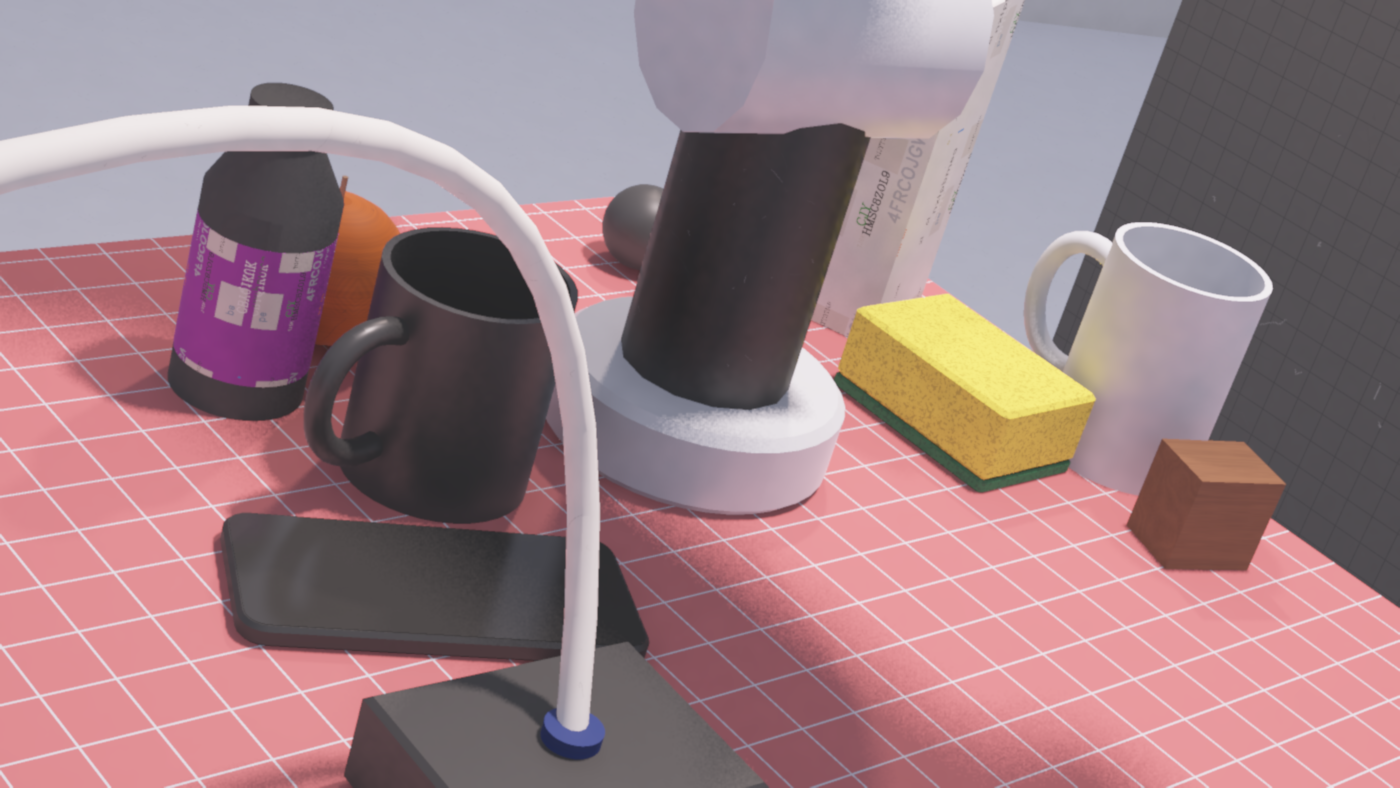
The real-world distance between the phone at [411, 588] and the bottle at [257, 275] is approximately 13.6 cm.
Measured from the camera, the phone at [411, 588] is 78.1 cm away.
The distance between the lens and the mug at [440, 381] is 81.0 cm.
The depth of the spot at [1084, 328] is 100.5 cm.
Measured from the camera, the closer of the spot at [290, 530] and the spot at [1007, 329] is the spot at [290, 530].
